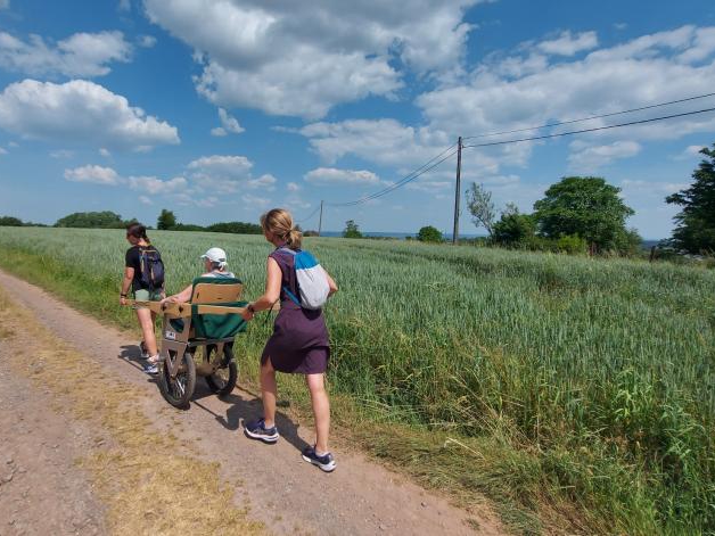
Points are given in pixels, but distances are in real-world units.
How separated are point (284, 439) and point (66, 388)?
2.49 metres

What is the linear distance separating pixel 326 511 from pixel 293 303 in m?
1.37

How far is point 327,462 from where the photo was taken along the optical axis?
2.89 meters

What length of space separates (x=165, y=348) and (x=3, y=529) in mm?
1951

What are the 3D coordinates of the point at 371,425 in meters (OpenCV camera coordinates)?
(0.10, 1.40, 3.48)

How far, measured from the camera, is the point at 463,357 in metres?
3.81

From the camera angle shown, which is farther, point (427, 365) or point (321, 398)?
point (427, 365)

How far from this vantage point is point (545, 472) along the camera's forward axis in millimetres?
2805

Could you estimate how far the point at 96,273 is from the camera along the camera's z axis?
9.43m

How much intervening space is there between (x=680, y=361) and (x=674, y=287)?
611cm

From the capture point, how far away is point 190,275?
8633 mm

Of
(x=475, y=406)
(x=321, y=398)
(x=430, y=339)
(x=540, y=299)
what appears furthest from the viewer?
(x=540, y=299)

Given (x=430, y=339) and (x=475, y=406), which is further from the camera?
(x=430, y=339)

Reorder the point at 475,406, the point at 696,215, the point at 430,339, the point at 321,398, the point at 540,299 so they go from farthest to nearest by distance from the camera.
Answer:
the point at 696,215
the point at 540,299
the point at 430,339
the point at 475,406
the point at 321,398

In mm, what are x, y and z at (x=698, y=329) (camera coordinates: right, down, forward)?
(3822, 702, 4913)

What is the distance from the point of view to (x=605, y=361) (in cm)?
356

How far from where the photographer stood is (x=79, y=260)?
11.7 m

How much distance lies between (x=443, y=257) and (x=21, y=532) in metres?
16.4

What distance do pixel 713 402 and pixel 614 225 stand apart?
5754cm

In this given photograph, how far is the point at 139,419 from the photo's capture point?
3.27 meters

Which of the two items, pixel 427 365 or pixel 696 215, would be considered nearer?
pixel 427 365

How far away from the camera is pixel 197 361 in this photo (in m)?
4.68

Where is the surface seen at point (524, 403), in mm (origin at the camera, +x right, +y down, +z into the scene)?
(1336, 1112, 3357)
